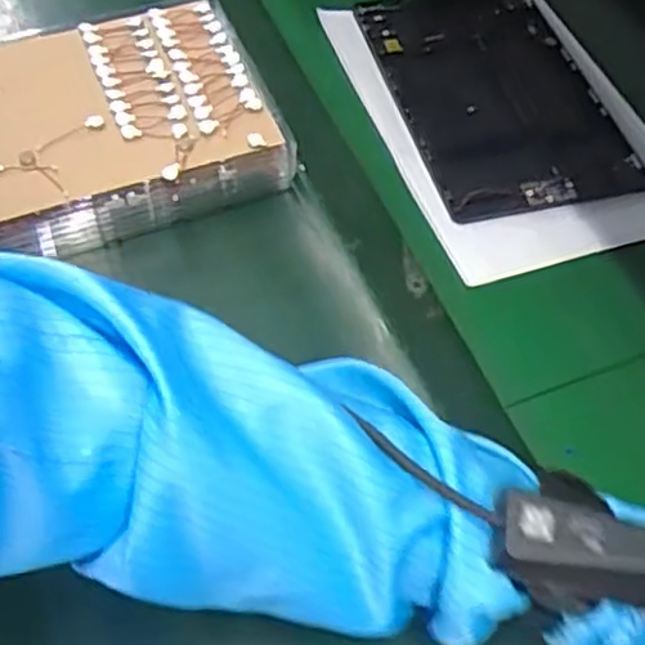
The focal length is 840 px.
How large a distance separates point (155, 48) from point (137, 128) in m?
0.074

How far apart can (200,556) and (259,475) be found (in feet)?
0.122

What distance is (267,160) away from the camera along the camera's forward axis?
543 millimetres

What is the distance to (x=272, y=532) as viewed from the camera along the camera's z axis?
0.325 meters

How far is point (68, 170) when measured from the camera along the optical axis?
0.516m

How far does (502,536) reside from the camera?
331 mm

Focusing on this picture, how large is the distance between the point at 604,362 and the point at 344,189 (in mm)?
201

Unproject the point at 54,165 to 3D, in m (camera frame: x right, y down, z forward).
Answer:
(-0.168, -0.098, 0.515)

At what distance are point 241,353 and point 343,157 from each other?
0.964 feet

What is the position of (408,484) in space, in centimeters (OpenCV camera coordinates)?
(3.4, 6.4, 33.6)

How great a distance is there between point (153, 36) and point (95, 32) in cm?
4.1

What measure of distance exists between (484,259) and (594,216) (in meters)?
0.089

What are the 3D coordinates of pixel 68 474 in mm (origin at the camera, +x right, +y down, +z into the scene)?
(-84, 50, 278)

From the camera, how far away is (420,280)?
53.2cm

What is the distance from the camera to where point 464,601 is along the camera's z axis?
1.135ft

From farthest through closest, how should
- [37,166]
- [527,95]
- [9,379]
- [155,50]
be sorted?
[527,95] → [155,50] → [37,166] → [9,379]

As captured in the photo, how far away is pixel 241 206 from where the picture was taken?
547mm

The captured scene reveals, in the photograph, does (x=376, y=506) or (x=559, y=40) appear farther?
(x=559, y=40)

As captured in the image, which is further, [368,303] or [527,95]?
[527,95]

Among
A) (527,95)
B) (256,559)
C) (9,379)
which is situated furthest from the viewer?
(527,95)

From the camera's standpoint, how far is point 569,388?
0.517m

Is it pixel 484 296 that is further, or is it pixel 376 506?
pixel 484 296

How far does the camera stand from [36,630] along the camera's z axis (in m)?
0.400
